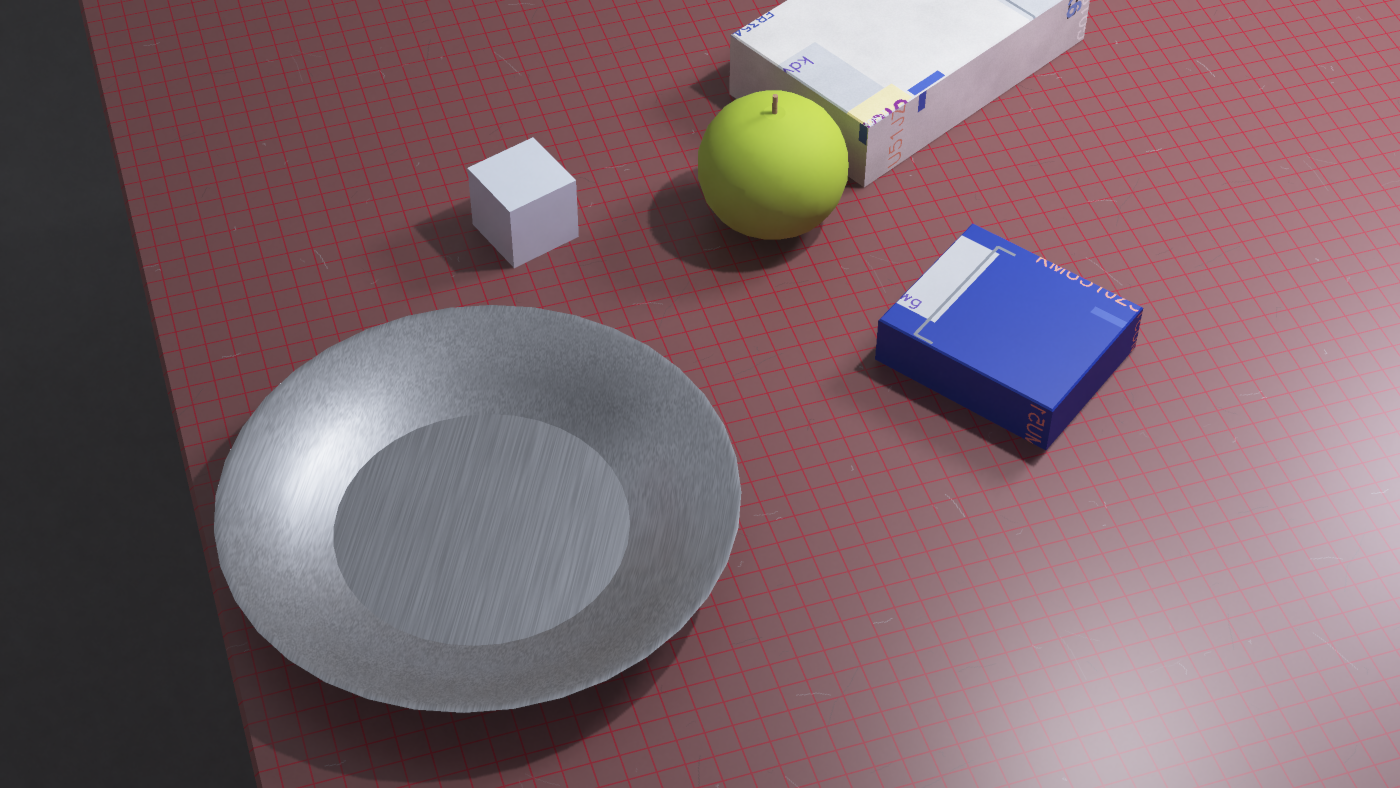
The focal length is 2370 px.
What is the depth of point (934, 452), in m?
1.037
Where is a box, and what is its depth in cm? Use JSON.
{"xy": [1008, 335], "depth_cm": 104.7}
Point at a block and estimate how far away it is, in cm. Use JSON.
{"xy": [523, 202], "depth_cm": 108.9}
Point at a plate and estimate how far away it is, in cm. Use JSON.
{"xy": [477, 508], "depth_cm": 101.0}
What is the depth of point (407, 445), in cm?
103.3
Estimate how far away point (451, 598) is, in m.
0.978
